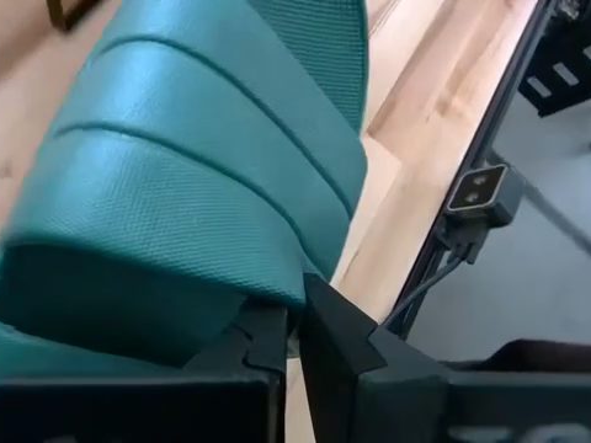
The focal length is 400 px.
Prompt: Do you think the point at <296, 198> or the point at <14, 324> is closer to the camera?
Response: The point at <14, 324>

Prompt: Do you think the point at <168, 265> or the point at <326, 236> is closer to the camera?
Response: The point at <168, 265>

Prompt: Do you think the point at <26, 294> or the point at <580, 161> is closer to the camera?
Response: The point at <26, 294>

